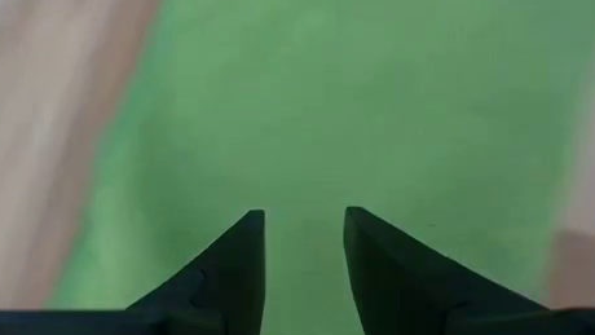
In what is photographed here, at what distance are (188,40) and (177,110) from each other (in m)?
0.029

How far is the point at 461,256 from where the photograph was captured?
0.144 meters

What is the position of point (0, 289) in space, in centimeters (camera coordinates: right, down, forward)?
(-11.5, 4.7, 15.4)

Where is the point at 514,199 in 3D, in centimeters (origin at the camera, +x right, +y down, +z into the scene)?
(7.2, 1.1, 14.6)

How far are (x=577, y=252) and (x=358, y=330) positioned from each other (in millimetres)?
75

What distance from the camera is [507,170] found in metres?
0.148

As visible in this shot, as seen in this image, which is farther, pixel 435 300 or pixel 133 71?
pixel 133 71

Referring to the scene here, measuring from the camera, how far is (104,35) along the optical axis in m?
0.168

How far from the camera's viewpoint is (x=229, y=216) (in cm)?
15.2

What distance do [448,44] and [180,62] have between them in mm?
102

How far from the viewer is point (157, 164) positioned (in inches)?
6.17

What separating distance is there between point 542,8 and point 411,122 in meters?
0.063

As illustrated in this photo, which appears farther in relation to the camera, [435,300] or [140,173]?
[140,173]

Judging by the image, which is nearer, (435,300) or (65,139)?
(435,300)

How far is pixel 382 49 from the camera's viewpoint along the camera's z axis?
15.7 centimetres

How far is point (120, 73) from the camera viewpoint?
165 millimetres

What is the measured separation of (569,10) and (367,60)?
0.238 feet

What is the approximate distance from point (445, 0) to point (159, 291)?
5.75 inches

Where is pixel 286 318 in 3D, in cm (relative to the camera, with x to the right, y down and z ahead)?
(-0.4, 5.2, 14.5)

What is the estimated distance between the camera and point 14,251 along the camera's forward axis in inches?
6.13

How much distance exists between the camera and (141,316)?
1.37 inches
